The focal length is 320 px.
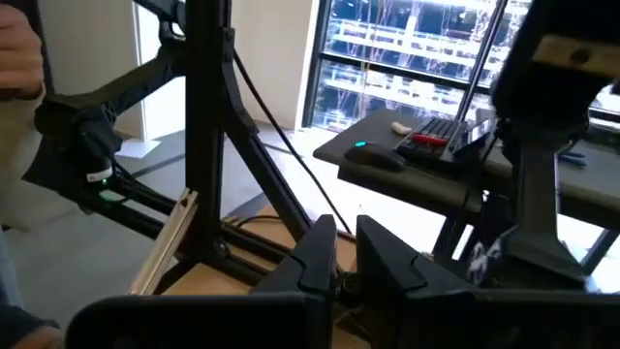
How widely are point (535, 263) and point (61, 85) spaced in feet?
11.41

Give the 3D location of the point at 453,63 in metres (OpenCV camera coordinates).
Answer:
(1.325, -1.076, 3.012)

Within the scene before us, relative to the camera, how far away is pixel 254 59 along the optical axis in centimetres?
334.8

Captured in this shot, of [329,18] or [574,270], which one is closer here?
[574,270]

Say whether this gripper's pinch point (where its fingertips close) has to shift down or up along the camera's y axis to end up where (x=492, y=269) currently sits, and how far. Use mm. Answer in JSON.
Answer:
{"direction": "down", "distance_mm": 72}

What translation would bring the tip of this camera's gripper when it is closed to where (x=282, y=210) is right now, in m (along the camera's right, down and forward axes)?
(-0.047, 0.020, 0.228)

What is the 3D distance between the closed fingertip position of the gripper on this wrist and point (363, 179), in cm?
54.9

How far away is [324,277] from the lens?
6.4 cm

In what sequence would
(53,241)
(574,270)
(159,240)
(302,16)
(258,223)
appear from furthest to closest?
(302,16)
(53,241)
(258,223)
(159,240)
(574,270)

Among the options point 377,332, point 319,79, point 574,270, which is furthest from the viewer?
point 319,79

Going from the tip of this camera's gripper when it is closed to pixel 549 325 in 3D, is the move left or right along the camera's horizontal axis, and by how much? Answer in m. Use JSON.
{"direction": "right", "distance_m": 0.016}

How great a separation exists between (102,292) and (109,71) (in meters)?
1.91

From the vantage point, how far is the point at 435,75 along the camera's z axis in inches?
122.35

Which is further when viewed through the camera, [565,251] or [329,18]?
[329,18]

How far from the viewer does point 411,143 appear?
720 millimetres

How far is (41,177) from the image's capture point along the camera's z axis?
48.7 centimetres

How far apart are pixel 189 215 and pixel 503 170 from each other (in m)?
0.56

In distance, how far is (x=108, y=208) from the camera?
1.546 feet

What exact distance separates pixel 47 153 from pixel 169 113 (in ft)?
8.33

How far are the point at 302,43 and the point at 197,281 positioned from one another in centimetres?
308.4

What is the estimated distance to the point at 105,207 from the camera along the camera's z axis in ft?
1.55

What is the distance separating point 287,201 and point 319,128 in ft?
11.19

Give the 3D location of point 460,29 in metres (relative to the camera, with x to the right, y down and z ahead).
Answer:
(1.344, -1.357, 2.906)

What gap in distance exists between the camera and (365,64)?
3295 mm

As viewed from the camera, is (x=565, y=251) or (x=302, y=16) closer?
(x=565, y=251)

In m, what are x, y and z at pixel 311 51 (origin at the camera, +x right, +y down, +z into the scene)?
(-0.052, -1.292, 3.284)

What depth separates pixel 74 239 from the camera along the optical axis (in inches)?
59.39
